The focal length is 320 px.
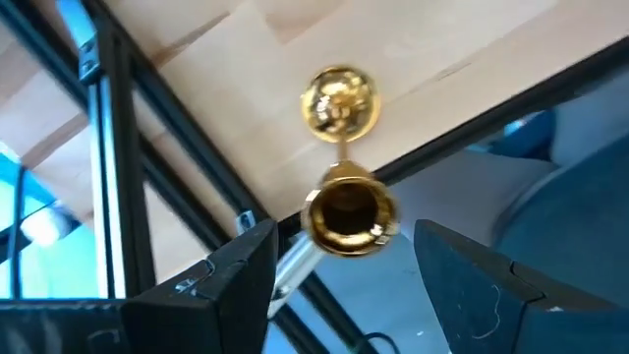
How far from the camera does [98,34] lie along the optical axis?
0.233 m

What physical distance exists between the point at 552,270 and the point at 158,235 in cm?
51.9

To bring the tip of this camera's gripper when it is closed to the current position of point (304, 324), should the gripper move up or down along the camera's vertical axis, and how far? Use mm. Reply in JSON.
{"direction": "down", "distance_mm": 156}

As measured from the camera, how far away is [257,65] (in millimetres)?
276

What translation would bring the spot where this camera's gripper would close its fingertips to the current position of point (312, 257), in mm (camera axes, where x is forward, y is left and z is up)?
(168, 14, -48)

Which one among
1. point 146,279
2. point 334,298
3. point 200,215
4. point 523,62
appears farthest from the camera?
point 334,298

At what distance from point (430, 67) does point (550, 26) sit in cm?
9.6

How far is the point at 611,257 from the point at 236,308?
519 mm

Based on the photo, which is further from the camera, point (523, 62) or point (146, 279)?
point (523, 62)

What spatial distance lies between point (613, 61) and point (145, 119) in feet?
1.333

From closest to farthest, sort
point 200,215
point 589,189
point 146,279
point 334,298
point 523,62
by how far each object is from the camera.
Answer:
point 146,279 < point 523,62 < point 200,215 < point 334,298 < point 589,189

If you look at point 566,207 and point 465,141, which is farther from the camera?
point 566,207

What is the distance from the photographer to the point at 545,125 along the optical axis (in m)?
0.610

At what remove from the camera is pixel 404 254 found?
4.834 ft

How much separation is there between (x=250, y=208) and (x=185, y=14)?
180 mm

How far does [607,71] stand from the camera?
0.261 meters

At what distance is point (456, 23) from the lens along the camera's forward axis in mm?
254

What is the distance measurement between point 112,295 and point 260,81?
19.7 cm

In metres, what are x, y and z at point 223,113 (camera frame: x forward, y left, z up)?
(0.296, 0.087, 0.062)

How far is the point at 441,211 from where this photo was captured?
573mm

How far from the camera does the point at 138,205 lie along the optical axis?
190 mm

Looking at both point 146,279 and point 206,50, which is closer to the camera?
point 146,279

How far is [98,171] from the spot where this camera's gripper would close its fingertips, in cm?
17.0

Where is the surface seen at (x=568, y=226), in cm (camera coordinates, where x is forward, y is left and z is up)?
(43.6, -34.9, -6.4)

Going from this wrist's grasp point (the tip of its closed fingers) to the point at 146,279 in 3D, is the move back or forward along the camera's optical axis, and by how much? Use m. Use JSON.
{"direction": "forward", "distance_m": 0.063}

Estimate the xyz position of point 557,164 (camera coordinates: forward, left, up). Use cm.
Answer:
(54.8, -41.9, 2.7)

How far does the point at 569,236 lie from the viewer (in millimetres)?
434
